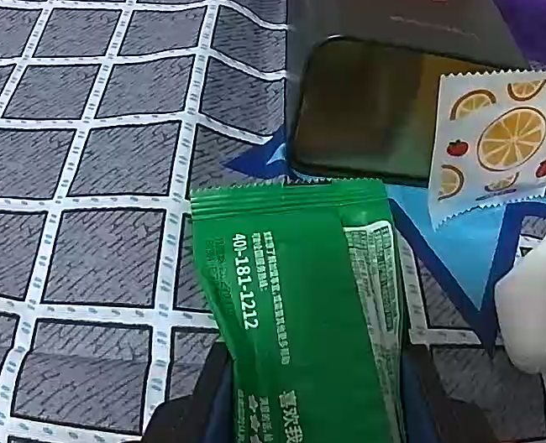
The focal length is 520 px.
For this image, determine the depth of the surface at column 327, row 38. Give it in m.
~0.147 meters

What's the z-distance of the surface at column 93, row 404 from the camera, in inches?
~5.0 inches

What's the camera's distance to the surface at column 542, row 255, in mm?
~165 millimeters

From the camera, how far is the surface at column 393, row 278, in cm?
~12.7 centimeters

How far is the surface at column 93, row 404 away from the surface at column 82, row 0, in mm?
~197 millimeters

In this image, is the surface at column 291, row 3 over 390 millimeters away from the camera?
no

